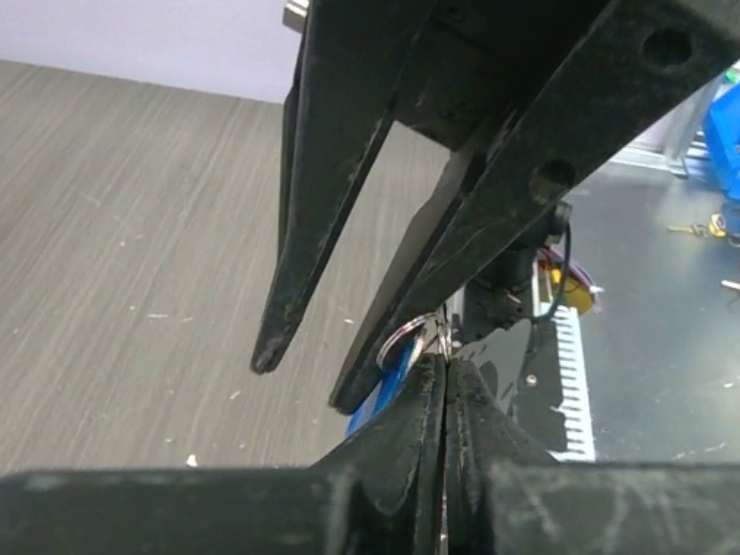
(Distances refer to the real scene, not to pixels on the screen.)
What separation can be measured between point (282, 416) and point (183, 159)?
1.210ft

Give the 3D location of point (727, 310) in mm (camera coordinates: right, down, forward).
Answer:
(387, 35, 637)

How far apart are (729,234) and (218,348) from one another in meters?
0.60

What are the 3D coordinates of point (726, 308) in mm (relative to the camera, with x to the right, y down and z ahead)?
(387, 34, 639)

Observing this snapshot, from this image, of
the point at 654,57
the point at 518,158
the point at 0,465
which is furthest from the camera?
the point at 0,465

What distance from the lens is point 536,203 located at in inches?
4.85

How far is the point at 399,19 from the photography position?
0.10 meters

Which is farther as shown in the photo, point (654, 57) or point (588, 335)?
point (588, 335)

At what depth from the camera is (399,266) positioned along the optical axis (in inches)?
6.21

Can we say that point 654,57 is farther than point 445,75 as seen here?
No

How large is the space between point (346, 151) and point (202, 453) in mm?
431

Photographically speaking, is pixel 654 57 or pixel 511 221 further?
pixel 511 221

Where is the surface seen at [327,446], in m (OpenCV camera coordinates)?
(-0.032, 0.135, 0.511)

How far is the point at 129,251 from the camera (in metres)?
0.65

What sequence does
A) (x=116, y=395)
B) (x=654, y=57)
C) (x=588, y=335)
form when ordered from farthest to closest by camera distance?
(x=588, y=335) → (x=116, y=395) → (x=654, y=57)

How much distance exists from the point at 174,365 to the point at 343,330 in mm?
148

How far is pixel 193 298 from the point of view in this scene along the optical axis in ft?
2.01

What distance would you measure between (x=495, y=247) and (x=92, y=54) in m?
0.89

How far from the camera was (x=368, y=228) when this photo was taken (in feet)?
2.29

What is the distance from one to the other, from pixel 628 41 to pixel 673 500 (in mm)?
84

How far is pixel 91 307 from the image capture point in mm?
599

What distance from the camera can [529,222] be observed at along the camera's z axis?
0.414 ft

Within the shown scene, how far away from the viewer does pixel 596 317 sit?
62.1 centimetres
